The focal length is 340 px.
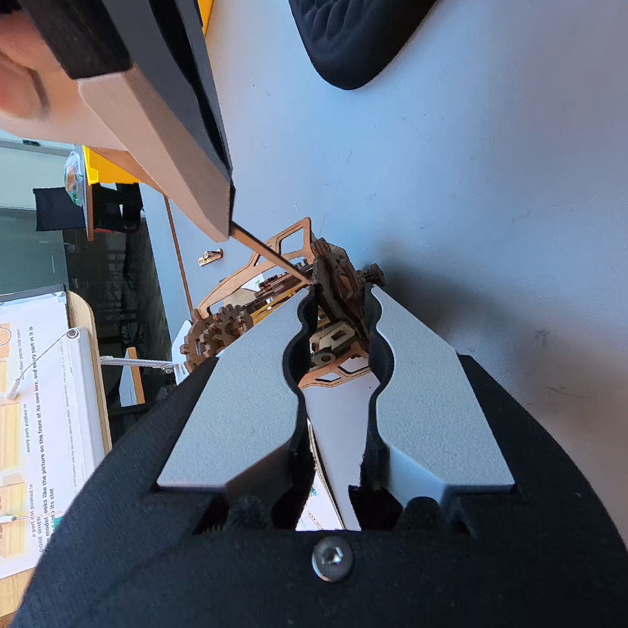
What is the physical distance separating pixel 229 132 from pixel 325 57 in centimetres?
18.6

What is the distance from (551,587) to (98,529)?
0.231 feet

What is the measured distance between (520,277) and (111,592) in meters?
0.144

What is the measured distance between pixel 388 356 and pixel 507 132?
10.3cm

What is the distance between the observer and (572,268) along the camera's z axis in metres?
0.112

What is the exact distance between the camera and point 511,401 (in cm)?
7.6

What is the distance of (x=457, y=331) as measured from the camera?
0.152 metres

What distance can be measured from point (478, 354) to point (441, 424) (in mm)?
85

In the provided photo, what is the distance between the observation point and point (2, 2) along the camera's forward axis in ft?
0.246

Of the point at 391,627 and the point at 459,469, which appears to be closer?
the point at 391,627

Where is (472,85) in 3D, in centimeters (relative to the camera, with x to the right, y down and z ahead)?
(6.6, -9.4, 13.7)

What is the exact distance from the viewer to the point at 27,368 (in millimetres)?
421

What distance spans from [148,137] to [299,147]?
175 mm

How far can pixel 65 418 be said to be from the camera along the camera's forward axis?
41.4 centimetres

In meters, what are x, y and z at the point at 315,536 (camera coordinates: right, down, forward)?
(0.001, 0.034, 0.052)

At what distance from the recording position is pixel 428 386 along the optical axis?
82 mm

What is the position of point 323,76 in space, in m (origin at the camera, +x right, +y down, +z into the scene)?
(0.007, -0.137, 0.201)

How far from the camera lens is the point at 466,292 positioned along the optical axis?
0.147m

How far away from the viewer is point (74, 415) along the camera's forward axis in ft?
1.363
